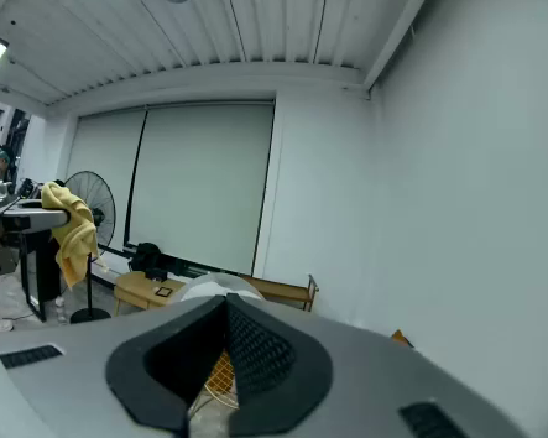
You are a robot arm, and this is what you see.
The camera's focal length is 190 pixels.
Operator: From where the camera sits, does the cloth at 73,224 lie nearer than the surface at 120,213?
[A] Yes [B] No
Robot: [A] Yes
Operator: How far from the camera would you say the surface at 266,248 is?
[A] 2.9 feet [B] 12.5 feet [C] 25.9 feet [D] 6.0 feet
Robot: [D] 6.0 feet
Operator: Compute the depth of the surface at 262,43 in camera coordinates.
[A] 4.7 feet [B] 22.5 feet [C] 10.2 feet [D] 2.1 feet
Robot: [A] 4.7 feet
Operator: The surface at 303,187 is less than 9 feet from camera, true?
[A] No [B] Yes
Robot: [B] Yes
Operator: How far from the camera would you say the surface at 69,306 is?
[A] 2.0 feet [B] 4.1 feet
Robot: [B] 4.1 feet
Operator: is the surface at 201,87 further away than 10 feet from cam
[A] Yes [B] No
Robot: [B] No
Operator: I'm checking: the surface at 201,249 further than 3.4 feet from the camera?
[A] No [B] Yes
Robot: [B] Yes
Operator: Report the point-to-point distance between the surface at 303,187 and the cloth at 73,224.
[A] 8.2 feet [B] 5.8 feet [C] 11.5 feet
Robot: [B] 5.8 feet
